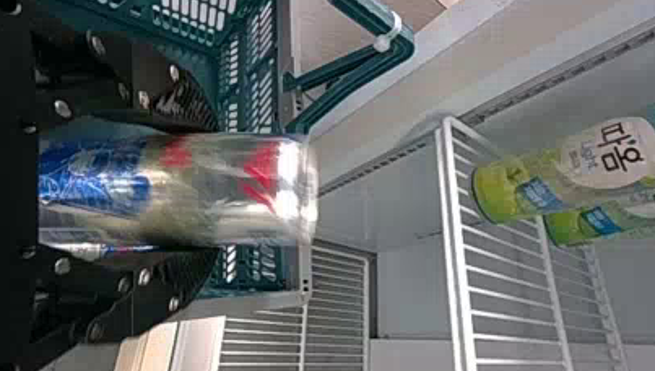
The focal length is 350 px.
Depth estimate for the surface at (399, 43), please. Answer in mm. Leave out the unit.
196
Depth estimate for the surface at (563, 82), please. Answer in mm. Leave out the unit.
285
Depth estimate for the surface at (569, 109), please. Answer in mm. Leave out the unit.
317
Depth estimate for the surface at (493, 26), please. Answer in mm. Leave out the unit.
246
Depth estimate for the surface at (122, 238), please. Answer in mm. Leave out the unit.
160
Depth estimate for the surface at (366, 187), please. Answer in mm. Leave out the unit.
493
